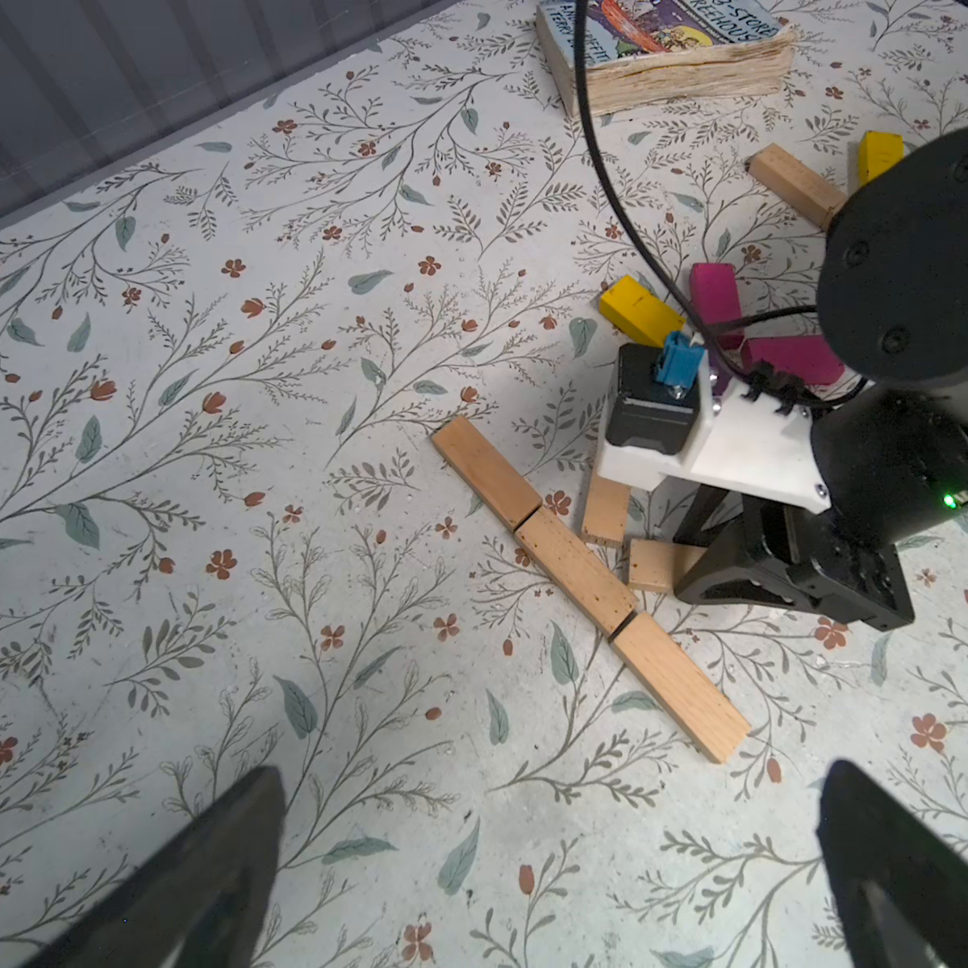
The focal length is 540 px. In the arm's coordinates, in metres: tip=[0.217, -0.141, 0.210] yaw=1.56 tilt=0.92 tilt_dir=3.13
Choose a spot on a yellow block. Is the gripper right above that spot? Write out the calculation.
Yellow block: at (631, 304)
Where the gripper would land: (547, 772)
Offset right in the image ≈ 0.058 m
Offset up in the image ≈ 0.268 m
Image right, in the arm's axes = (cos(yaw), sin(yaw)) = (cos(1.56), sin(1.56)) = (0.011, 1.000)
Image up, in the arm's axes = (-sin(yaw), cos(yaw)) = (-1.000, 0.011)
Move = offset right * image right + offset up * image up = 0.058 * (0.011, 1.000) + 0.268 * (-1.000, 0.011) = (-0.267, 0.061) m
Target = tip + move = (0.217, -0.141) + (-0.267, 0.061) = (-0.050, -0.080) m
Distance to move = sqrt((-0.267)^2 + 0.061^2) = 0.274 m
Lined up (within 0.02 m)? 0.274 >= 0.02, so no
